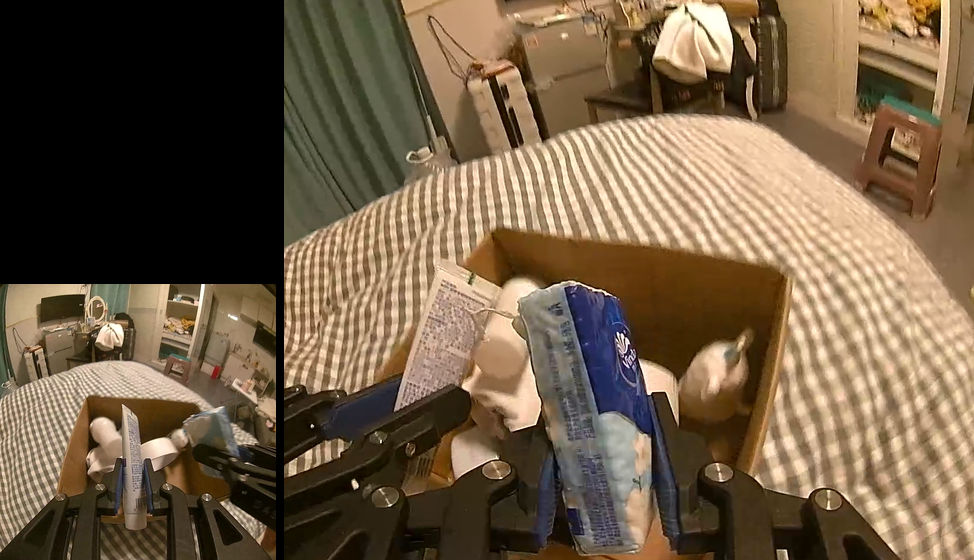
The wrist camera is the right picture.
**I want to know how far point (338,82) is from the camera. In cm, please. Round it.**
140 centimeters

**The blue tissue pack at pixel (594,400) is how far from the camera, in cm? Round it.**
8 centimeters

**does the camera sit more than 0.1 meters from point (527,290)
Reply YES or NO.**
YES

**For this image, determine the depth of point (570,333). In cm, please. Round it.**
9 centimeters

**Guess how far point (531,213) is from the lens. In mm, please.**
434 millimeters

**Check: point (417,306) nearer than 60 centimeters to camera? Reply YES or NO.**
YES

